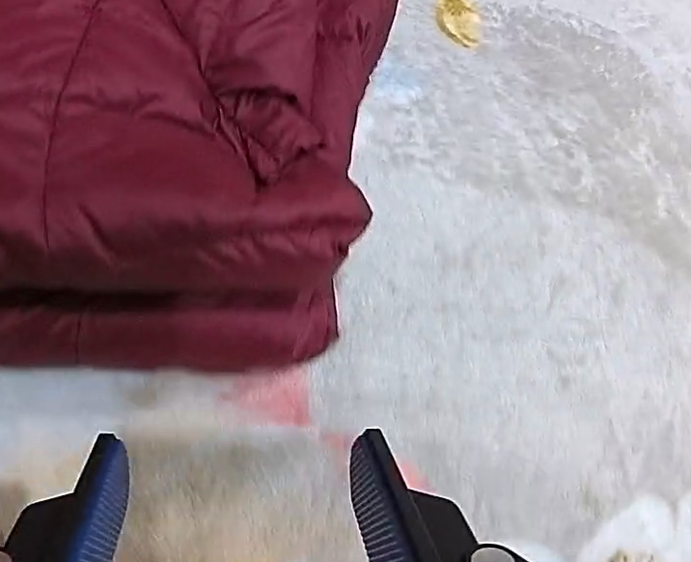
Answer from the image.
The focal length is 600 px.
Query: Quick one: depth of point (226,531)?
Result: 18.1 cm
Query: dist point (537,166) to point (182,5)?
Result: 17.8 cm
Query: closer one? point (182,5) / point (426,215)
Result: point (182,5)
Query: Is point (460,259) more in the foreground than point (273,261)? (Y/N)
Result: N
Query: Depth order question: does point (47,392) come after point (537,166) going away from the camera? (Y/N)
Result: N
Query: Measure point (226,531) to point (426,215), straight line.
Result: 15.2 cm
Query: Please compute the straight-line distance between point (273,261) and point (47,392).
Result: 10.5 cm
